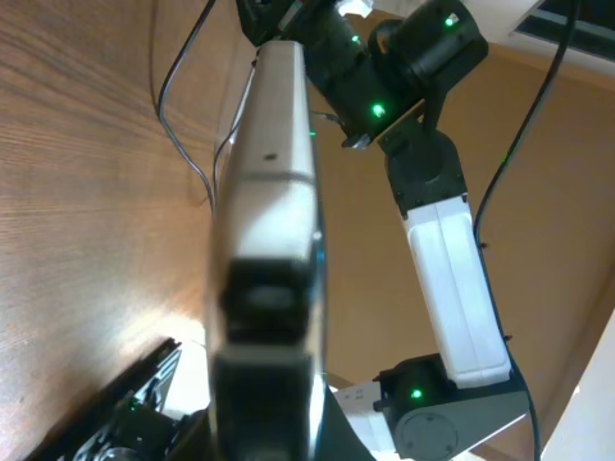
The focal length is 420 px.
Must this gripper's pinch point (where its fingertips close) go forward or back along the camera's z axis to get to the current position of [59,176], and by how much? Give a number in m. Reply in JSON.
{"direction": "forward", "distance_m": 0.174}

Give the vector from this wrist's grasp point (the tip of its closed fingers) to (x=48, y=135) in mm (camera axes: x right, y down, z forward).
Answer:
(-152, -93, 150)

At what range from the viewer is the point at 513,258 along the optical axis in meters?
0.925

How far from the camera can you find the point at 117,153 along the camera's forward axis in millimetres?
325

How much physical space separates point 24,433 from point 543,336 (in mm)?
951

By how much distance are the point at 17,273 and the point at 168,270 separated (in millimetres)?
285

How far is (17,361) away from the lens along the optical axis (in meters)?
0.295

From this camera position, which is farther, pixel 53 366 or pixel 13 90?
pixel 53 366

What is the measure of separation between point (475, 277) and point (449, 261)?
0.028 m

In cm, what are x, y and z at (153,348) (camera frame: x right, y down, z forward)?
(-23.1, 17.7, 60.5)

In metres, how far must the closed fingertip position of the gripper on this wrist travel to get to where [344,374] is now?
0.939

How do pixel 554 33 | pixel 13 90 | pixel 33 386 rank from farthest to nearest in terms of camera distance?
1. pixel 554 33
2. pixel 33 386
3. pixel 13 90

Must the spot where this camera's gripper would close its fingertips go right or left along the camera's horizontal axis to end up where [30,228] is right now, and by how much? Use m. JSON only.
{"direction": "left", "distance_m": 0.174}

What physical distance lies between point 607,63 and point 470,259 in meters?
0.836

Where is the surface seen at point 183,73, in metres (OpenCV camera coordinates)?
(-0.117, -0.148, 0.385)

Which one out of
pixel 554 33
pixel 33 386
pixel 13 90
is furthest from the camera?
pixel 554 33

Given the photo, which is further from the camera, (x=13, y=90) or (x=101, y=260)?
(x=101, y=260)

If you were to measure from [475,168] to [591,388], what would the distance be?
6.053 ft

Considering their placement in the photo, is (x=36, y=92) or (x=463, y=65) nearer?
(x=36, y=92)

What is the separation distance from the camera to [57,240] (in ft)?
0.953

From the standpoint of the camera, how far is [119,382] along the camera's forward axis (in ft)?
1.707

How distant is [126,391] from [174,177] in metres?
0.286

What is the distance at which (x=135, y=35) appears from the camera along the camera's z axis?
29.3 cm

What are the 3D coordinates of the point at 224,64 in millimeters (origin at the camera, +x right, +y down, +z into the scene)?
(-96, -191, 472)

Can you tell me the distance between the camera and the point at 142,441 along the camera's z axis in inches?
18.75

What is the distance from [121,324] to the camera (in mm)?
457

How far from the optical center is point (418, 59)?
1.134 feet
